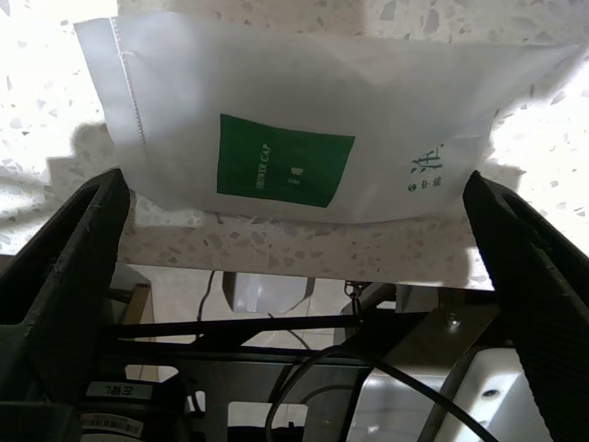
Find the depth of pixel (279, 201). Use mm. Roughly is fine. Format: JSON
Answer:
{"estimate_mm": 130}
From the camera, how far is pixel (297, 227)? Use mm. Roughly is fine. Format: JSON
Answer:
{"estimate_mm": 142}
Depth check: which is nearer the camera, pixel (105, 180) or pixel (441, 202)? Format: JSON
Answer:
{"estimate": "pixel (105, 180)"}
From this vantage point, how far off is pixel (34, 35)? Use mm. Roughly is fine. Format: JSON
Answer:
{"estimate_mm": 105}
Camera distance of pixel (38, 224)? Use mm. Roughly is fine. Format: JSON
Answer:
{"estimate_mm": 137}
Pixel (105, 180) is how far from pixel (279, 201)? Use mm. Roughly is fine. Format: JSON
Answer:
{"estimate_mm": 47}
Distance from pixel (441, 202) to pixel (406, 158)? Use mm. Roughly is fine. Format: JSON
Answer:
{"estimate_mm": 24}
